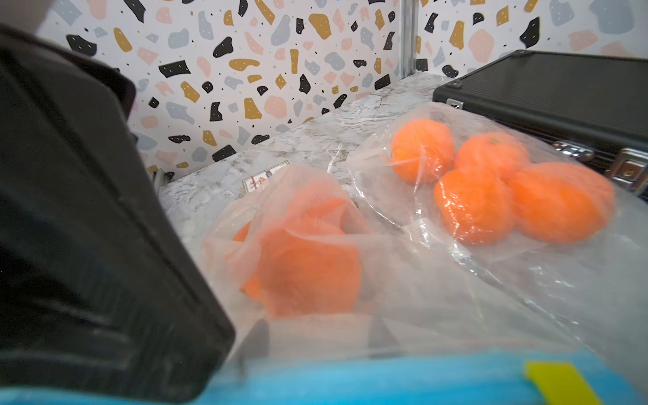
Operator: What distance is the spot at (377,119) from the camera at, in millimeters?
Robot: 480 millimeters
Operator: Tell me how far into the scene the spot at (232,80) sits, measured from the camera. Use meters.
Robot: 0.522 meters
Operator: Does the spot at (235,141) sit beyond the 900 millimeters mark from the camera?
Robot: No
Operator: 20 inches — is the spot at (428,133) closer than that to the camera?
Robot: Yes
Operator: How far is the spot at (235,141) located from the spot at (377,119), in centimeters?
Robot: 35.9 centimeters
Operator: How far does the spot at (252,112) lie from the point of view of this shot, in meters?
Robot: 0.572 meters
